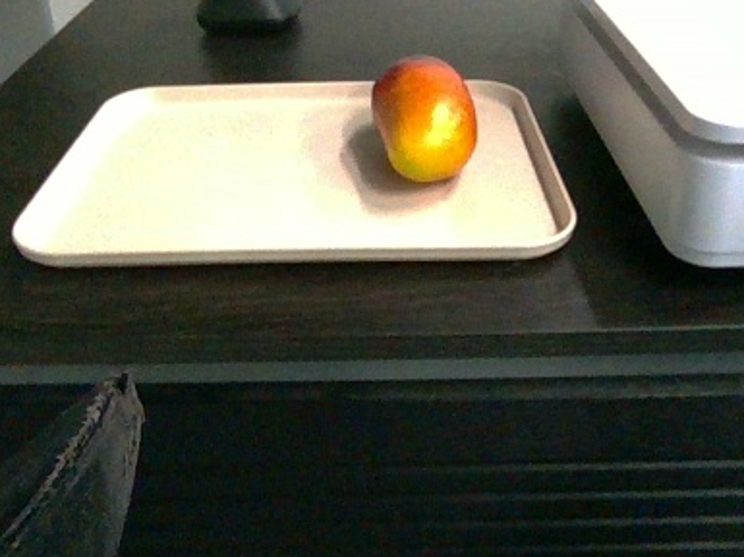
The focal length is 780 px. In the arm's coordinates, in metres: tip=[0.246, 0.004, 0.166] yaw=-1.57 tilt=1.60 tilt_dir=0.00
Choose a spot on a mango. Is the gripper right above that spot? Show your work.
Mango: at (422, 115)
Going straight down, the gripper lands: below the image
Offset right in the image ≈ 0.019 m
Offset up in the image ≈ 0.336 m
Image right, in the arm's axes = (cos(yaw), sin(yaw)) = (cos(-1.57), sin(-1.57)) = (0.001, -1.000)
Image up, in the arm's axes = (-sin(yaw), cos(yaw)) = (1.000, 0.001)
Move = offset right × image right + offset up × image up = 0.019 × (0.001, -1.000) + 0.336 × (1.000, 0.001) = (0.336, -0.019) m
New position = tip + move = (0.246, 0.004) + (0.336, -0.019) = (0.582, -0.015) m
Distance to move = √(0.336² + (-0.019)²) = 0.337 m
Lined up (within 0.02 m)? 0.337 ≥ 0.02, so no
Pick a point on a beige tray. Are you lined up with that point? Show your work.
Beige tray: at (227, 182)
Going straight down, the gripper lands: below the image
Offset right in the image ≈ -0.099 m
Offset up in the image ≈ 0.347 m
Image right, in the arm's axes = (cos(yaw), sin(yaw)) = (cos(-1.57), sin(-1.57)) = (0.001, -1.000)
Image up, in the arm's axes = (-sin(yaw), cos(yaw)) = (1.000, 0.001)
Move = offset right × image right + offset up × image up = -0.099 × (0.001, -1.000) + 0.347 × (1.000, 0.001) = (0.347, 0.099) m
New position = tip + move = (0.246, 0.004) + (0.347, 0.099) = (0.593, 0.103) m
Distance to move = √(0.347² + 0.099²) = 0.361 m
Lined up (within 0.02 m)? 0.361 ≥ 0.02, so no
